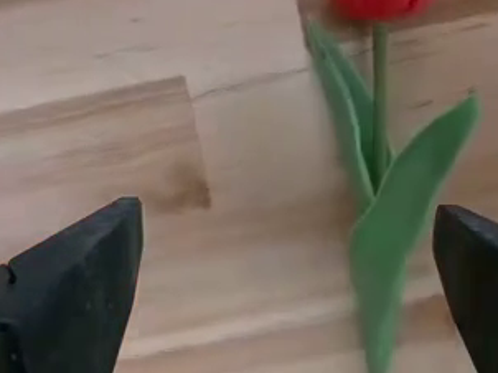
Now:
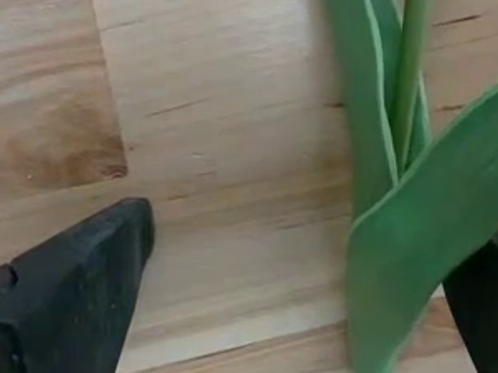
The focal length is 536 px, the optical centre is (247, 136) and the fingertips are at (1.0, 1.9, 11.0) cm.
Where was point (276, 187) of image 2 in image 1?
[307, 213]
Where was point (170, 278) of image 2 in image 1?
[236, 275]
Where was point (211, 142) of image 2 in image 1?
[262, 184]
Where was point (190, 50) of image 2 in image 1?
[248, 128]
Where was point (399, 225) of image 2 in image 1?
[376, 231]
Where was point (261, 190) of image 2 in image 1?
[297, 215]
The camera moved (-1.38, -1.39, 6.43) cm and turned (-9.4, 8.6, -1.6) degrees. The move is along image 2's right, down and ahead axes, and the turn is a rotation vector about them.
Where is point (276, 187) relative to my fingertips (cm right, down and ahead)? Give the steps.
Match in image 1: (307, 213)
Lens distortion: small
With the camera's turn undone = (307, 213) rotated by (9.4, -8.6, 1.6) degrees = (225, 125)
Parallax in y = 125 − 187 = -62 px
Pixels from centre = 125 − 136 = -11 px
Depth = (focal length × move down − pixels from centre × move ahead) / parallax = (536 × (-1.39) − (-11) × 6.43) / (-62) = (-745.04 − (-70.73)) / (-62) = -674.31 / (-62) = 10.9 cm
Right of the camera = (x − centre x) × depth / focal length = (276 − 247) × 10.9 / 536 = 0.6 cm
Down from the camera = (y − centre y) × depth / focal length = (187 − 136) × 10.9 / 536 = 1.0 cm
Offset = (right, down, depth) − fingertips = (0.6, 1.0, 10.9) − (1.0, 1.9, 11.0) = (-0.4, -0.9, -0.1) cm
Would closing now pinch that exact spot? yes
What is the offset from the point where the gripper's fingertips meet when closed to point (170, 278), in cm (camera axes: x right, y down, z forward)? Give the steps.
Match in image 1: (236, 275)
Lens distortion: small
With the camera's turn undone = (236, 275) rotated by (9.4, -8.6, 1.6) degrees = (153, 184)
Parallax in y = 184 − 278 = -94 px
Pixels from centre = 184 − 136 = 48 px
Depth = (focal length × move down − pixels from centre × move ahead) / parallax = (536 × (-1.39) − 48 × 6.43) / (-94) = (-745.04 − 308.64) / (-94) = -1053.68 / (-94) = 11.2 cm
Right of the camera = (x − centre x) × depth / focal length = (170 − 247) × 11.2 / 536 = -1.6 cm
Down from the camera = (y − centre y) × depth / focal length = (278 − 136) × 11.2 / 536 = 3.0 cm
Offset = (right, down, depth) − fingertips = (-1.6, 3.0, 11.2) − (1.0, 1.9, 11.0) = (-2.6, 1.1, 0.2) cm
Would closing now pinch that exact spot? maybe
